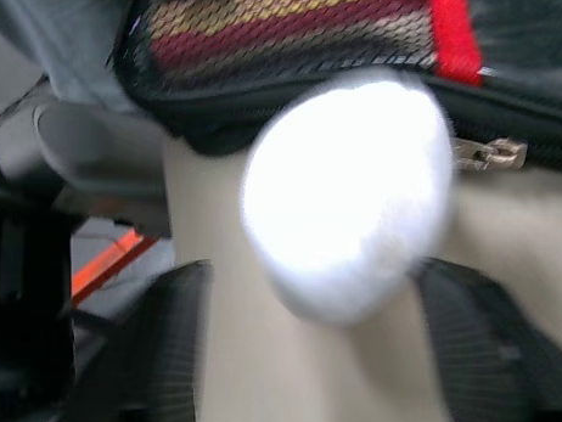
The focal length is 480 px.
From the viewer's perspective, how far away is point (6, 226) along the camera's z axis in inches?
12.47

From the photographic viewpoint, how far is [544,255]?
0.155 meters

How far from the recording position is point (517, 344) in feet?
0.236

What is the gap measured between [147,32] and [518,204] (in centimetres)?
16.2

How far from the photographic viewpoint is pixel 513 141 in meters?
0.157

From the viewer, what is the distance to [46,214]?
0.364 meters

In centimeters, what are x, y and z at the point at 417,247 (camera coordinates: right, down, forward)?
(3.0, 0.8, 10.9)

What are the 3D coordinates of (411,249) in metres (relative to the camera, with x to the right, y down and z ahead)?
(0.029, 0.009, 0.108)

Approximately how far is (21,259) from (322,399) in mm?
253

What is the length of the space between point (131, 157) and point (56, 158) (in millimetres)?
71

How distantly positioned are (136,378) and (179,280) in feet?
0.085

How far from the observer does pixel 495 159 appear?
16.1 cm

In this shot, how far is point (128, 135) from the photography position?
431 millimetres

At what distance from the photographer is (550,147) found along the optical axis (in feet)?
0.505

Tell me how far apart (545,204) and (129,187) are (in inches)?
13.72

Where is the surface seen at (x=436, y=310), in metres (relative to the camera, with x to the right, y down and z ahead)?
(0.030, 0.019, 0.094)

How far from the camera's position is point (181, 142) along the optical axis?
228mm
